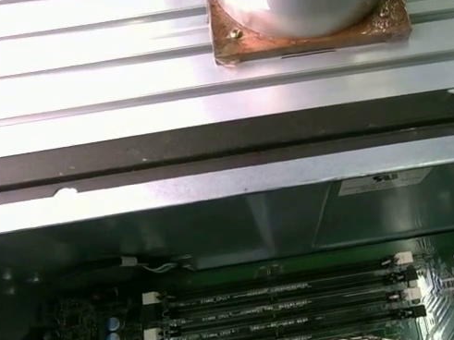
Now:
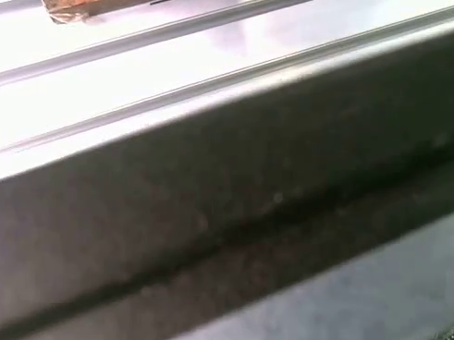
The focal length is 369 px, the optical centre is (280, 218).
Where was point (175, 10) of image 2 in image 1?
[299, 64]
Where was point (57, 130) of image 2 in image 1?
hidden
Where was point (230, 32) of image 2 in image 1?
[334, 84]
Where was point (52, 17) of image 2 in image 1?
[216, 60]
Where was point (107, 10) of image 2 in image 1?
[252, 59]
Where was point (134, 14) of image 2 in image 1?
[269, 63]
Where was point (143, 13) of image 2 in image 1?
[276, 63]
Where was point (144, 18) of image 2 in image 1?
[276, 66]
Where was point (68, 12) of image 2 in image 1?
[227, 58]
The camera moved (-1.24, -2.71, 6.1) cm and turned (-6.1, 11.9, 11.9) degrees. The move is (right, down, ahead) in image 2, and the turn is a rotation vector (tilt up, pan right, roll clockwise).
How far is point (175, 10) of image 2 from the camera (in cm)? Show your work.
Same point in image 1: (299, 64)
Lens distortion: small
With the camera's turn undone = (299, 64) rotated by (6.1, -11.9, -11.9) degrees = (182, 19)
Parallax in y = 19 - 10 = 9 px, too small to triangulate
Estimated depth ≈ 20.6 cm
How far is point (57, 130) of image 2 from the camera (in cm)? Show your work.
Same point in image 1: hidden, so can't triangulate
Estimated depth ≈ 18.7 cm
